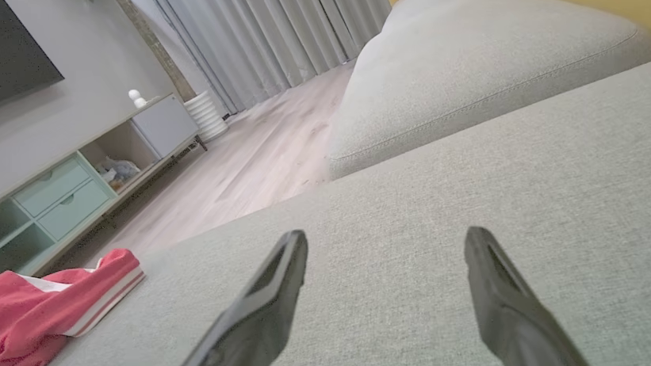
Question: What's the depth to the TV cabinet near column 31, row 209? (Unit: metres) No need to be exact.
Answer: 2.0

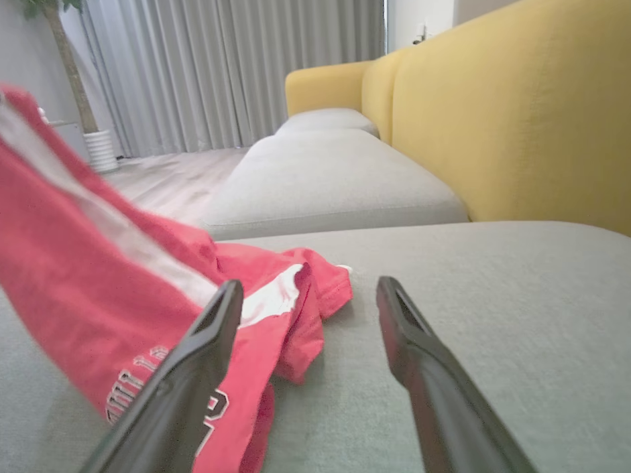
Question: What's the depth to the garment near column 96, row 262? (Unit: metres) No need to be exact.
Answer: 0.2

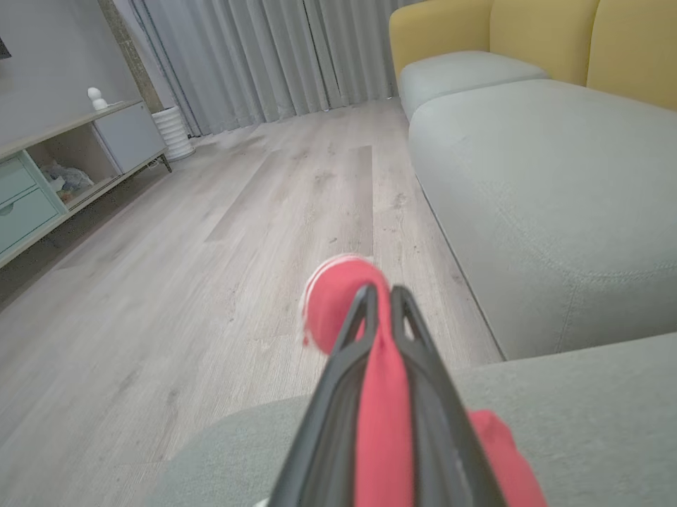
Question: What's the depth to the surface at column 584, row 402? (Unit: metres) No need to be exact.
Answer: 0.2

